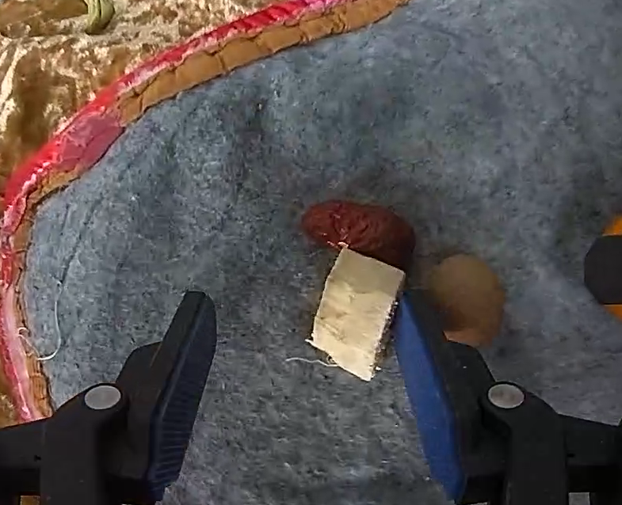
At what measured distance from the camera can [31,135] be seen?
162mm

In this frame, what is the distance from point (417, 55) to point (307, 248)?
7.5 centimetres

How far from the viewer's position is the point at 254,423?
0.432 ft

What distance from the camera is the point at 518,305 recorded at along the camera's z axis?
139 mm

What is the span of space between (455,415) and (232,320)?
76 mm

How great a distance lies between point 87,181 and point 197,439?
0.087 metres

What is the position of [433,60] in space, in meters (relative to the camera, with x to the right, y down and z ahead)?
(0.042, -0.063, 0.151)

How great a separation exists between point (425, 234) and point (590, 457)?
8.8cm

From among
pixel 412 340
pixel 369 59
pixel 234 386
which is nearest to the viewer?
pixel 412 340

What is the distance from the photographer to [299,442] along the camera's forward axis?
0.130 meters

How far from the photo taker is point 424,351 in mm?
96

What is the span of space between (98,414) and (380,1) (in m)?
0.166

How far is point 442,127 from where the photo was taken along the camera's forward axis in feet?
0.480

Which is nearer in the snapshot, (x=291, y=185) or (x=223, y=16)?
(x=291, y=185)

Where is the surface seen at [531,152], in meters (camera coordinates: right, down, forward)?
(0.072, -0.030, 0.145)

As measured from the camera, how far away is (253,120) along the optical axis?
0.151m

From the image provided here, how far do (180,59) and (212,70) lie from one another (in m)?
0.014

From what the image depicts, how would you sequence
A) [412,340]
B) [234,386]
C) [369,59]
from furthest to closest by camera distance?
[369,59], [234,386], [412,340]

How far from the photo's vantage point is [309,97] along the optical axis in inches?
5.98

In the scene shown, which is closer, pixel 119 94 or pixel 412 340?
pixel 412 340

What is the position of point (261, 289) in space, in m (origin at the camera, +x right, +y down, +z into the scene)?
(-0.014, 0.011, 0.140)

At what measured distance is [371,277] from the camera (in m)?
0.122
